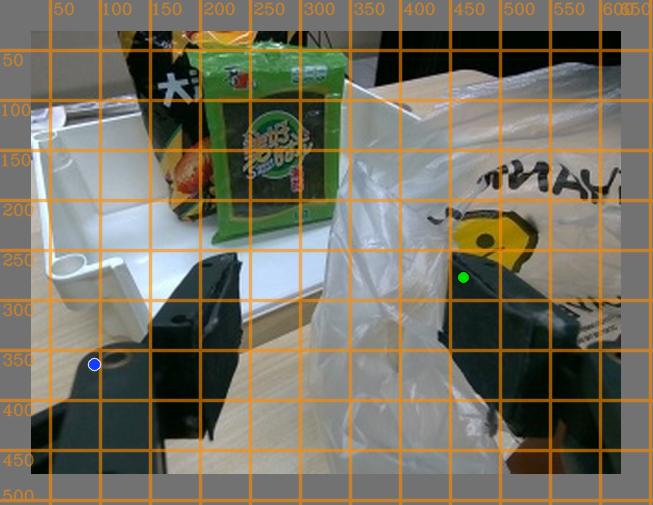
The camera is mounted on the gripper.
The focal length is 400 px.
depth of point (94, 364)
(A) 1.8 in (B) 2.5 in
(B)
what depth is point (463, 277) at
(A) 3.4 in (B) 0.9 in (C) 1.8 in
(A)
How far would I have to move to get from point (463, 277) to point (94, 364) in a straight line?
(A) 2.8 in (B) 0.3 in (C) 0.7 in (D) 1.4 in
(A)
